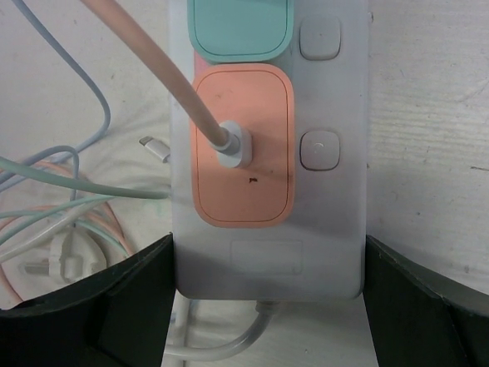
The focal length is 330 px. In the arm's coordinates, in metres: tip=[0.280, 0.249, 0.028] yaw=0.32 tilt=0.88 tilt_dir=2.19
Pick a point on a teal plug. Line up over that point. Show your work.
Teal plug: pixel (241, 25)
Spot straight below the gripper: (269, 244)
Gap right in the image ≈ 0.006 m (measured in the arm's xy plane; from this camera angle, the point appears left of the landing spot)
Gap up in the image ≈ 0.078 m
Image right, in the arm's axes = (cos(yaw), sin(yaw)) = (cos(0.32), sin(0.32)) = (0.949, 0.315)
Image up, in the arm's axes = (-sin(yaw), cos(yaw)) = (-0.315, 0.949)
Move = gap right * image right + gap up * image up = 0.006 * (0.949, 0.315) + 0.078 * (-0.315, 0.949) = (-0.019, 0.076) m
Goal = tip + move = (0.280, 0.249) + (-0.019, 0.076) = (0.261, 0.325) m
Length of the move = sqrt((-0.019)^2 + 0.076^2) = 0.078 m
Lined up to begin with (within 0.02 m)? 0.078 >= 0.02, so no
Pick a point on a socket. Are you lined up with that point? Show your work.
Socket: pixel (333, 225)
Spot straight below the gripper: (269, 244)
Gap right in the image ≈ 0.031 m
Gap up in the image ≈ 0.012 m
Image right, in the arm's axes = (cos(yaw), sin(yaw)) = (cos(0.32), sin(0.32)) = (0.949, 0.315)
Image up, in the arm's axes = (-sin(yaw), cos(yaw)) = (-0.315, 0.949)
Move = gap right * image right + gap up * image up = 0.031 * (0.949, 0.315) + 0.012 * (-0.315, 0.949) = (0.026, 0.021) m
Goal = tip + move = (0.280, 0.249) + (0.026, 0.021) = (0.306, 0.270) m
Length of the move = sqrt(0.026^2 + 0.021^2) = 0.033 m
Lined up (within 0.02 m)? 0.033 >= 0.02, so no
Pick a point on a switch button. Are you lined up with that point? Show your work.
Switch button: pixel (320, 150)
Spot straight below the gripper: (269, 244)
Gap right in the image ≈ 0.027 m
Gap up in the image ≈ 0.040 m
Image right, in the arm's axes = (cos(yaw), sin(yaw)) = (cos(0.32), sin(0.32)) = (0.949, 0.315)
Image up, in the arm's axes = (-sin(yaw), cos(yaw)) = (-0.315, 0.949)
Move = gap right * image right + gap up * image up = 0.027 * (0.949, 0.315) + 0.040 * (-0.315, 0.949) = (0.013, 0.046) m
Goal = tip + move = (0.280, 0.249) + (0.013, 0.046) = (0.293, 0.295) m
Length of the move = sqrt(0.013^2 + 0.046^2) = 0.048 m
Lined up (within 0.02 m)? 0.048 >= 0.02, so no
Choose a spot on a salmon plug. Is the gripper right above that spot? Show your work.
Salmon plug: pixel (249, 191)
Spot straight below the gripper: (269, 244)
Gap right in the image ≈ 0.007 m (measured in the arm's xy plane; from this camera angle, the point appears left of the landing spot)
Gap up in the image ≈ 0.024 m
Image right, in the arm's axes = (cos(yaw), sin(yaw)) = (cos(0.32), sin(0.32)) = (0.949, 0.315)
Image up, in the arm's axes = (-sin(yaw), cos(yaw)) = (-0.315, 0.949)
Move = gap right * image right + gap up * image up = 0.007 * (0.949, 0.315) + 0.024 * (-0.315, 0.949) = (-0.001, 0.025) m
Goal = tip + move = (0.280, 0.249) + (-0.001, 0.025) = (0.279, 0.274) m
Length of the move = sqrt((-0.001)^2 + 0.025^2) = 0.025 m
Lined up (within 0.02 m)? 0.025 >= 0.02, so no
